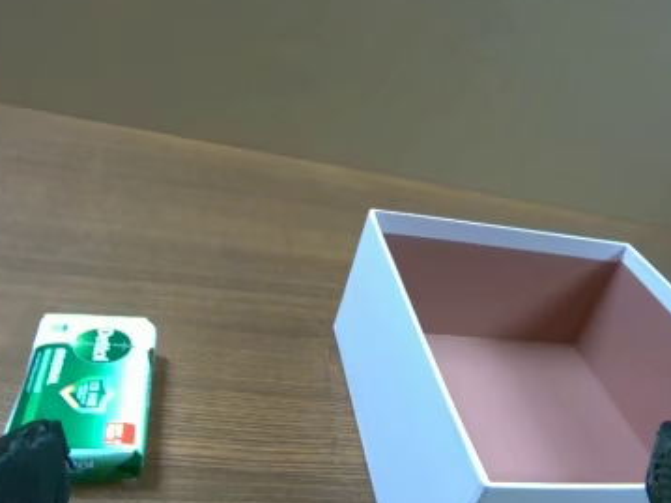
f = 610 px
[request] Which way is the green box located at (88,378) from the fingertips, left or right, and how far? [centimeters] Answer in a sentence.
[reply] My estimate is 12.6 cm to the left.
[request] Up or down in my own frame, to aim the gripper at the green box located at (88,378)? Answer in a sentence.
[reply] You'd move down.
